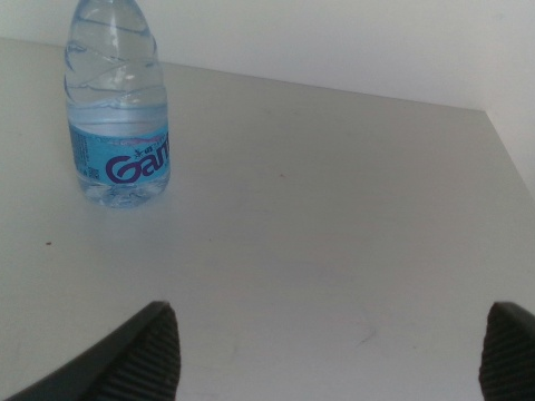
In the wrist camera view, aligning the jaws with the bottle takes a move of 13cm left and 3cm up.
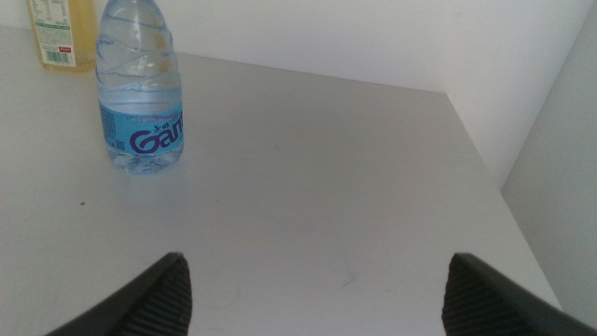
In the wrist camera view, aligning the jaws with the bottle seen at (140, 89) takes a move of 13cm left and 2cm up.
